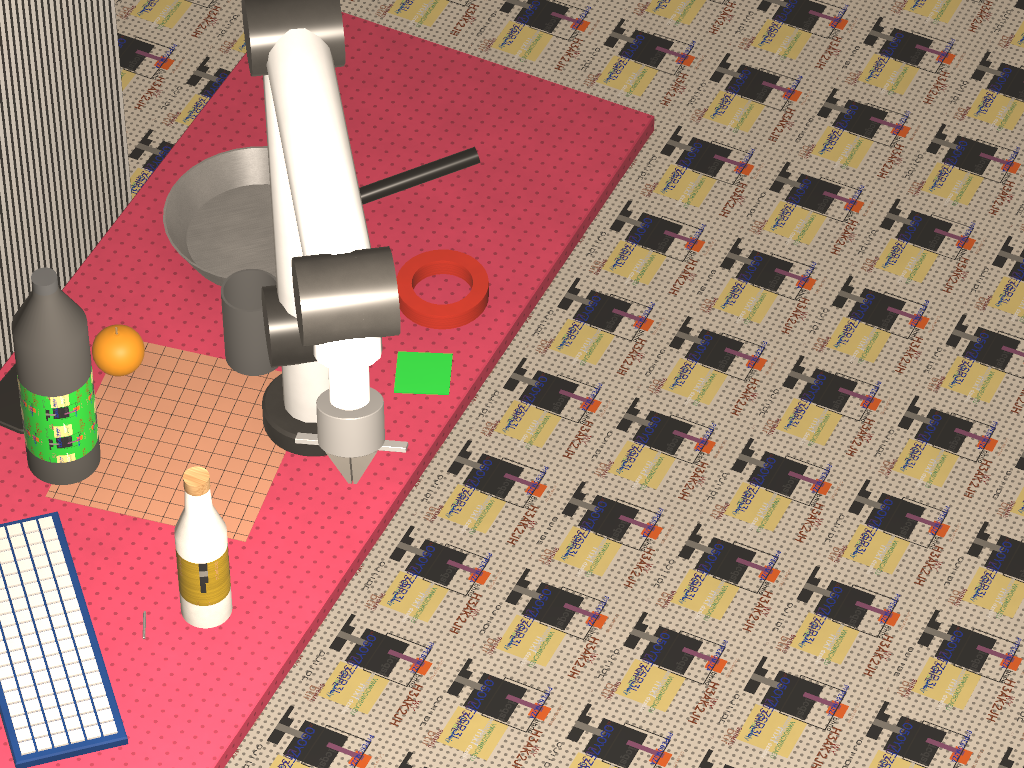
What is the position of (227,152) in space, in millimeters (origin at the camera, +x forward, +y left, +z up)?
(5733, 360, 293)

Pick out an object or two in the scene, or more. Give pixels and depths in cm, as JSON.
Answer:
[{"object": "tile", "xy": [423, 373], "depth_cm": 553.0}]

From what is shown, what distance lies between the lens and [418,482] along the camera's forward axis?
6.493 metres

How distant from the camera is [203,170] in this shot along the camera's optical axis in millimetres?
5722

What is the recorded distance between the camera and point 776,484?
6490mm

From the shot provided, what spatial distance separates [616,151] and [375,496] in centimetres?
66.0

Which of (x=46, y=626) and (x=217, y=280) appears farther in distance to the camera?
(x=217, y=280)

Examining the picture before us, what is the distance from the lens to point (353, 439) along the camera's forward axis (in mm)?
4901

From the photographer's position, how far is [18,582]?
528.3 cm

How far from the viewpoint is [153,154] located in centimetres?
695.3

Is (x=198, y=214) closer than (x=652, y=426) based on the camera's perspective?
Yes

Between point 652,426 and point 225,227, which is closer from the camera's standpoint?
point 225,227

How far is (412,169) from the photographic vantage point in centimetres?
569.1

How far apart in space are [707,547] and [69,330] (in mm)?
1440

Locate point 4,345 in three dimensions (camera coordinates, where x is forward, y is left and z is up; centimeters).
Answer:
(623.2, 69.8, 5.3)

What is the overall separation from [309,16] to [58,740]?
0.867 meters

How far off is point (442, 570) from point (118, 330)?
1.012 meters

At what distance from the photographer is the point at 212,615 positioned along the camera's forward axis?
524.3 centimetres
